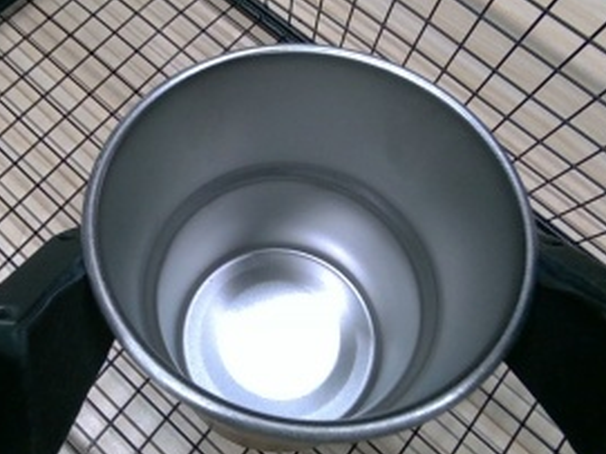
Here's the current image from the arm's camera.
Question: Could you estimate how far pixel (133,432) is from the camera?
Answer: approx. 15.8 cm

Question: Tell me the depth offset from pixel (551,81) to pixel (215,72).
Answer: approx. -12.6 cm

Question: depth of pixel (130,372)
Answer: approx. 16.3 cm

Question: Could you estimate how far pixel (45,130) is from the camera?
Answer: approx. 18.1 cm

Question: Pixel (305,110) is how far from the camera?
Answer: approx. 10.1 cm

